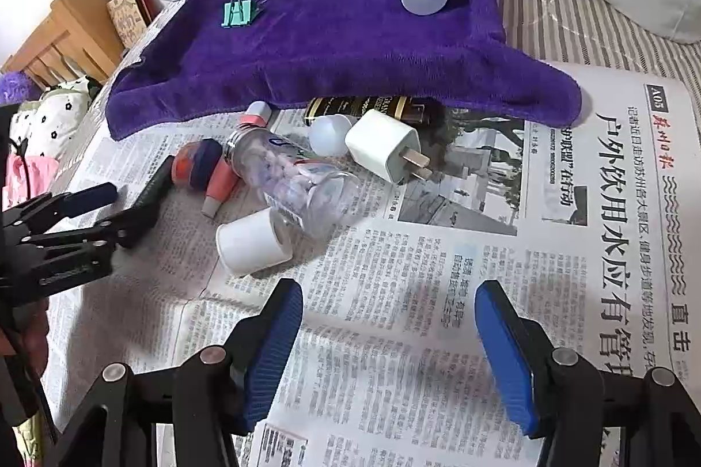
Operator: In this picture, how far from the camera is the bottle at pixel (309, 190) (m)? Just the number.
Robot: 0.161
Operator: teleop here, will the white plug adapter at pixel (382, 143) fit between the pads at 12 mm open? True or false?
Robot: false
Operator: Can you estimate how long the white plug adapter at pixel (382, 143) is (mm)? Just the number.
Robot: 46
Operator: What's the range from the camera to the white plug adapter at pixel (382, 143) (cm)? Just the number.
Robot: 17.4
